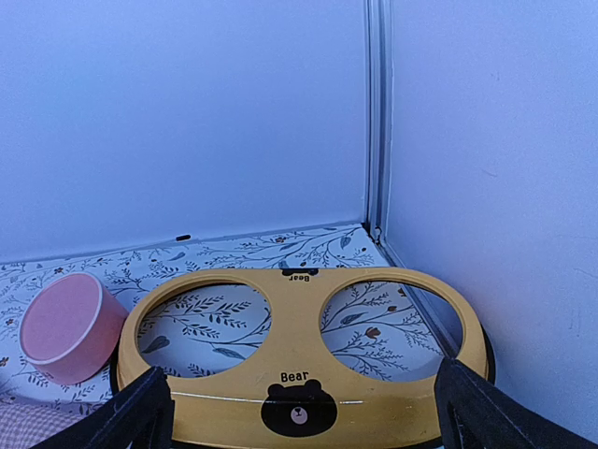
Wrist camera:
What is the distance between the yellow double-bowl holder seen at 299,375 and the pink bowl seen at 65,327, measured point to point? No need to be exact.
approx. 23 centimeters
What is the distance between pixel 151,387 and pixel 455,247, measured point to point? No need to be exact.
approx. 31 centimeters
What is the distance between pixel 470,408 and pixel 503,370, measured point to point? No need to be exact.
approx. 22 centimeters
